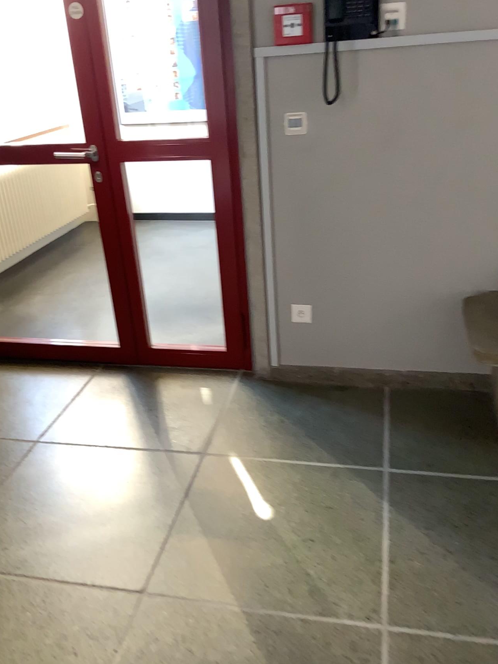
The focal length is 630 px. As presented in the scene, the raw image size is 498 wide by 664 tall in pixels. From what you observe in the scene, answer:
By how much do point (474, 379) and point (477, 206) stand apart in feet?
2.43

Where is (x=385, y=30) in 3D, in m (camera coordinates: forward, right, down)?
(2.23, 0.49, -1.07)

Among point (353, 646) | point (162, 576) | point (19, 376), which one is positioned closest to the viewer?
point (353, 646)

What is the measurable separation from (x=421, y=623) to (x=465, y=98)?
1769 millimetres

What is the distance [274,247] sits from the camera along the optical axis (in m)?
2.69

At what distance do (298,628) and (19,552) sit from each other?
938 mm

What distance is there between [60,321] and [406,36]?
95.0 inches

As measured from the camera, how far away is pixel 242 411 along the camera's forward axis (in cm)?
271

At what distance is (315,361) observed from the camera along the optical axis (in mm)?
2882

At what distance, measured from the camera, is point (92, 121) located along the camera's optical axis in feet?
8.65

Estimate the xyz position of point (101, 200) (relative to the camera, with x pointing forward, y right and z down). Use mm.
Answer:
(2812, -667, -594)

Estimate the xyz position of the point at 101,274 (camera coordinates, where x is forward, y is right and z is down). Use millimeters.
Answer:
(4463, -1058, -416)

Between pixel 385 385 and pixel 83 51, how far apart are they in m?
1.91

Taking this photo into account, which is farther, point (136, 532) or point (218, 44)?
point (218, 44)

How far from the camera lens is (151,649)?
5.51 feet

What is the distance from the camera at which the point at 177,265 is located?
179 inches

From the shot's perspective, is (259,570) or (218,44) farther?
(218,44)

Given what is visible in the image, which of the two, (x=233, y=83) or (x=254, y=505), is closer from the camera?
(x=254, y=505)

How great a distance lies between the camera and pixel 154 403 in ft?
9.29

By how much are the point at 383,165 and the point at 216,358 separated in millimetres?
1181

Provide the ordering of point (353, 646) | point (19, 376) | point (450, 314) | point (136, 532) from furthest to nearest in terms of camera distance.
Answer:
1. point (19, 376)
2. point (450, 314)
3. point (136, 532)
4. point (353, 646)

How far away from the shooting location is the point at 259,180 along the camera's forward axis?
2561mm

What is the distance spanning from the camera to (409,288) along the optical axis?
2639mm
